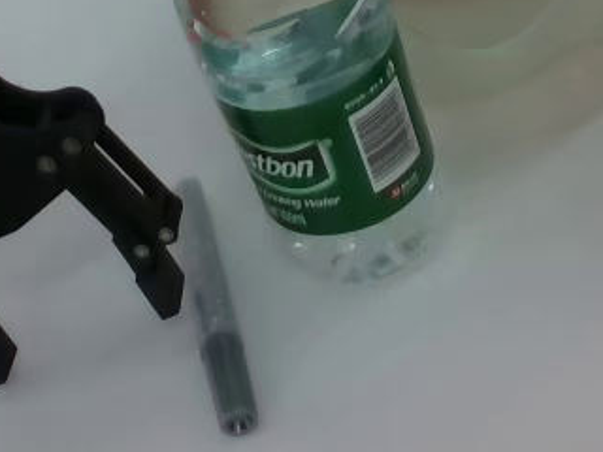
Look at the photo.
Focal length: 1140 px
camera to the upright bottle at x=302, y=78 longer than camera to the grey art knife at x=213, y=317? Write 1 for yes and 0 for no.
0
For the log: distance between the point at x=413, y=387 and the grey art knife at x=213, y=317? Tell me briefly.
About 7 cm apart.
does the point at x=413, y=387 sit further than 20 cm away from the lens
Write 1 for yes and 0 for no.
1
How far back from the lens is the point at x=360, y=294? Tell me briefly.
Approximately 36 cm.
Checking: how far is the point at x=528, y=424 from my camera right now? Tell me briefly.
31 cm or so.
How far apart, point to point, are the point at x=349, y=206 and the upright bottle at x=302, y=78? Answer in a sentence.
The distance is about 5 cm.
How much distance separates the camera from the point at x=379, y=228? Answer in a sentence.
I'd say 34 cm.
